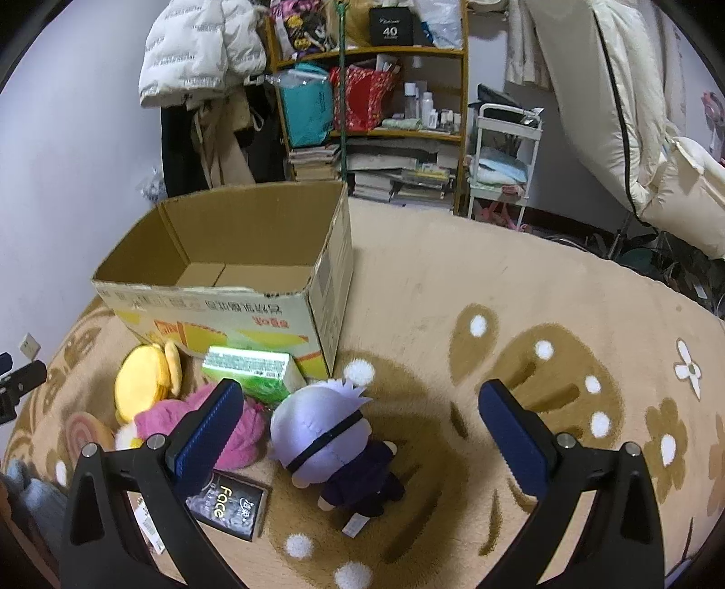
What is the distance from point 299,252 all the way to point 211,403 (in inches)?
9.73

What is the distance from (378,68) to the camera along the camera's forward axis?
69.5cm

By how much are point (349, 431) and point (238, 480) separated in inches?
3.86

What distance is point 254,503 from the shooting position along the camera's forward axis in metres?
0.150

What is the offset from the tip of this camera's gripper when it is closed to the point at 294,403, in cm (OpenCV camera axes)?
(-4.6, 3.3, 4.8)

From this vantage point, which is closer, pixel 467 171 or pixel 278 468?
pixel 278 468

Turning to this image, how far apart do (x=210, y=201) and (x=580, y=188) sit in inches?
55.61

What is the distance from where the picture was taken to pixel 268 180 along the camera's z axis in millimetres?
1100

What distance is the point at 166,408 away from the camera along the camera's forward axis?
0.521 feet

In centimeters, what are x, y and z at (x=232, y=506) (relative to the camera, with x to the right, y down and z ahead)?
(-9.2, 14.7, 14.4)

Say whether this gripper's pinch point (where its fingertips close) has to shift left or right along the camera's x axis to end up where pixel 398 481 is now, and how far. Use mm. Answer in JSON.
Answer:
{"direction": "right", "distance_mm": 25}

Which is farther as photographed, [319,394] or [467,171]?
[467,171]

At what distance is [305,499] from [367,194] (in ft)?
3.500

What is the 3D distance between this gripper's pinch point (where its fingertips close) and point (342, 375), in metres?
0.115

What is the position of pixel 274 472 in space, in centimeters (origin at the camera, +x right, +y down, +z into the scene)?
(-6.8, 13.5, 18.3)

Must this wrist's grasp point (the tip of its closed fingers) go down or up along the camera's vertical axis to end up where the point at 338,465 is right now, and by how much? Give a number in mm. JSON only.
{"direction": "down", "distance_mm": 69}

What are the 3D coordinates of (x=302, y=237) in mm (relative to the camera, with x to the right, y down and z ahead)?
(-64, -69, 294)

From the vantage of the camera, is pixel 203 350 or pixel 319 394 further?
pixel 203 350

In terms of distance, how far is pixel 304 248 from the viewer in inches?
12.01

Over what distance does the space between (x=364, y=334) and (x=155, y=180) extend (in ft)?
3.975

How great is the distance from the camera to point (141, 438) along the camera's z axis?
15.1 cm

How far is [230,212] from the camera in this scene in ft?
0.912

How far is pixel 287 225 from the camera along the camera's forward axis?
0.934 feet

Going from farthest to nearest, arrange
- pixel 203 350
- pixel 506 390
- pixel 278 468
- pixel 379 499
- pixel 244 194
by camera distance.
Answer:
pixel 244 194 > pixel 203 350 > pixel 278 468 > pixel 379 499 > pixel 506 390

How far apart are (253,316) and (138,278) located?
8.24 inches

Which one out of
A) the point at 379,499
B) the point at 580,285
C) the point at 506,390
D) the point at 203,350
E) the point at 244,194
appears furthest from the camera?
the point at 580,285

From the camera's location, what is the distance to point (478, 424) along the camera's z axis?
0.199 m
